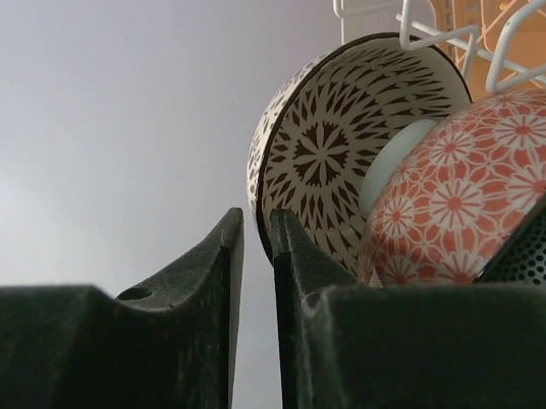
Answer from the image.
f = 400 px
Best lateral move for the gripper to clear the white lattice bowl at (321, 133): left.
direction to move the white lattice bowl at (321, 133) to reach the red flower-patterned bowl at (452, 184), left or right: right
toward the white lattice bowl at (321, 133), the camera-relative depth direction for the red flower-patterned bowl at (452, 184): farther
